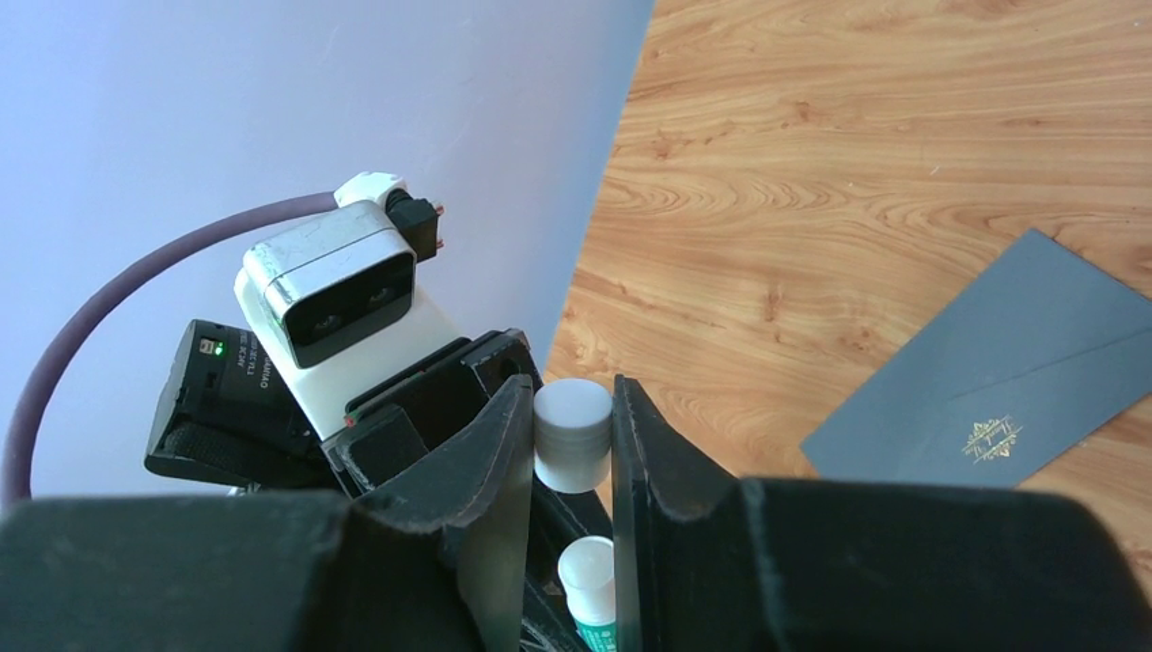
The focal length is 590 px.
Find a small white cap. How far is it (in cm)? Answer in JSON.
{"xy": [573, 401], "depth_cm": 14.0}
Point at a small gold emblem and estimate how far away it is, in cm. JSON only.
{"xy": [989, 444], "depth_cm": 36.4}
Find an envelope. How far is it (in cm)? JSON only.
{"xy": [1018, 372], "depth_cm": 35.9}
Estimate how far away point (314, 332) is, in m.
0.17
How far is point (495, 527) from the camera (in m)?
0.09
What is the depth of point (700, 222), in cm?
61.2
